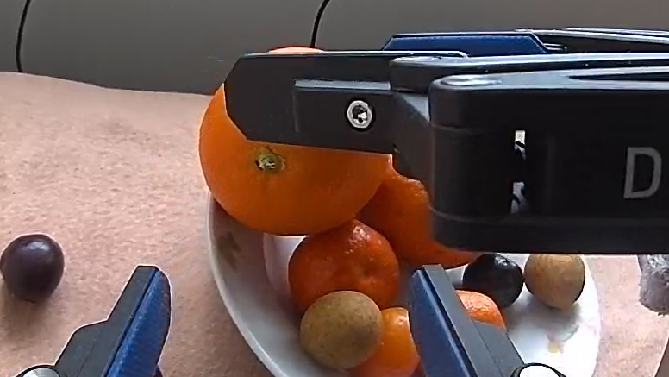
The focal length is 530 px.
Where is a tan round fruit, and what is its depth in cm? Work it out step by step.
Pixel: (340, 330)
Edges: (299, 330), (381, 330)
Size in pixels = 381 − 299 = 82 px
Actual size ≈ 2.6 cm
Depth = focal length × actual size ÷ size in pixels = 530 × 2.6 ÷ 82 = 16.8 cm
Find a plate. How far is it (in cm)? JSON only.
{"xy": [249, 260], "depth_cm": 18.6}
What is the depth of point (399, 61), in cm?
8.3
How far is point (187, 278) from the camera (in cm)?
19.6
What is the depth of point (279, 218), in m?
0.161
